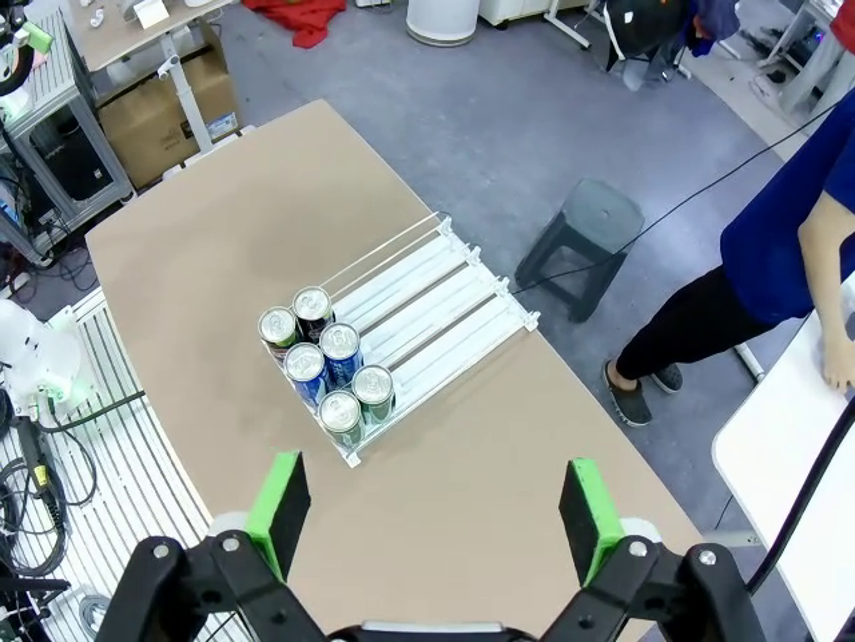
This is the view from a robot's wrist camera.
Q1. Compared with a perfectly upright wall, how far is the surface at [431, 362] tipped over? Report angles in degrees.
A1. 89 deg

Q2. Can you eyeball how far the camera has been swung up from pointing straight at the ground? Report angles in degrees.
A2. 25 deg

